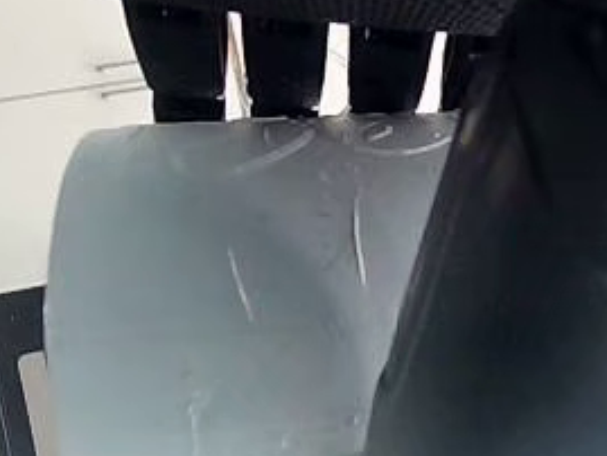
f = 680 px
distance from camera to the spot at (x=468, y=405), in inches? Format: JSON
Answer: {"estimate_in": 2.5}
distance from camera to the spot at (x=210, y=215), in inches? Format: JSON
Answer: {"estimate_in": 4.0}
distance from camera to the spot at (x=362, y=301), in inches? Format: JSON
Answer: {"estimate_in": 3.7}
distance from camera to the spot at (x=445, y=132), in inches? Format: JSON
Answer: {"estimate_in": 4.0}
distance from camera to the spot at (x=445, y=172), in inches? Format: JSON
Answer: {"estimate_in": 2.5}
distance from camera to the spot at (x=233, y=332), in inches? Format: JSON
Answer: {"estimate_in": 3.9}
